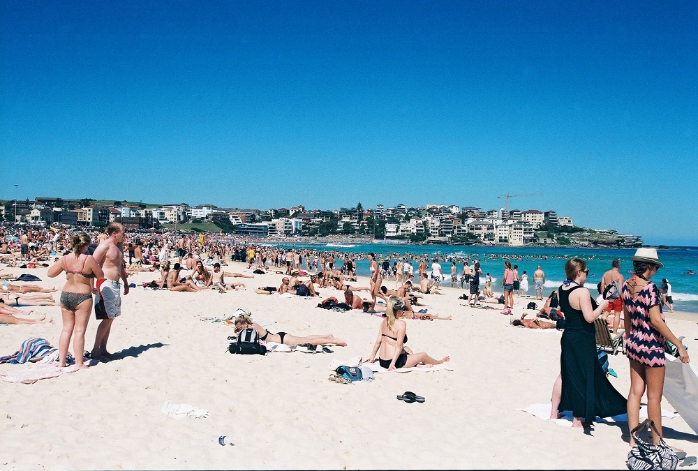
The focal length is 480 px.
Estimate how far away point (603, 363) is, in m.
4.840
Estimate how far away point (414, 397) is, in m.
5.137
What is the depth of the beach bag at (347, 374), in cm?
577.7
